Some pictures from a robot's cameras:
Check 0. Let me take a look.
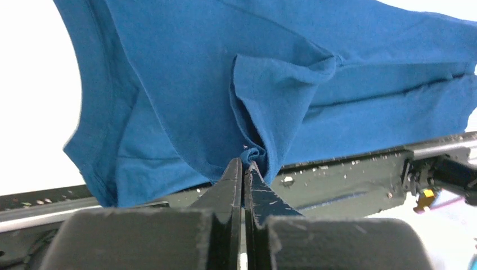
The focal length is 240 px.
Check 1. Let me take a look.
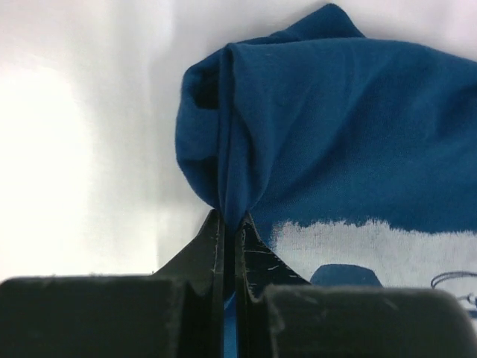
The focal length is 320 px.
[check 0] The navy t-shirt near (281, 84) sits 0.259 m from the camera.
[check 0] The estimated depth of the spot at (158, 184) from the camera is 0.259 m.
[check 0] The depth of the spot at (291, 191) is 0.348 m.
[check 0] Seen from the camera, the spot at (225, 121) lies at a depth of 0.251 m.
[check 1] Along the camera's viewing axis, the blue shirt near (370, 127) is 0.142 m out.
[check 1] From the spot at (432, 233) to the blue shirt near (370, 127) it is 0.069 m.
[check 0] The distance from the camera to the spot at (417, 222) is 0.518 m.
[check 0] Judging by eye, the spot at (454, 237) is 0.617 m from the camera.
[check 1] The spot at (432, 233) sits 0.166 m from the camera.
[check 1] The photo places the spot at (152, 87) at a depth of 0.133 m.
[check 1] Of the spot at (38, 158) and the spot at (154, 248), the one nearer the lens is the spot at (38, 158).
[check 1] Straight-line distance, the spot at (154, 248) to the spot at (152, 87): 0.080 m.
